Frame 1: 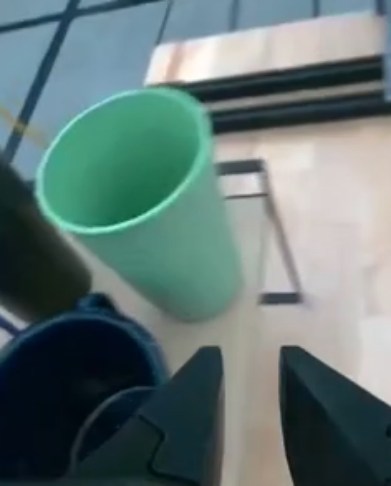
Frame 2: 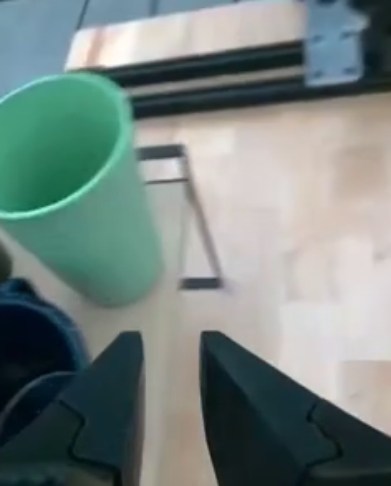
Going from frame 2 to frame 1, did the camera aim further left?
Yes
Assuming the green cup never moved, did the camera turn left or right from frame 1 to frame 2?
Right
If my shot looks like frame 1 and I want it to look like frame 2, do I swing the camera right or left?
Right
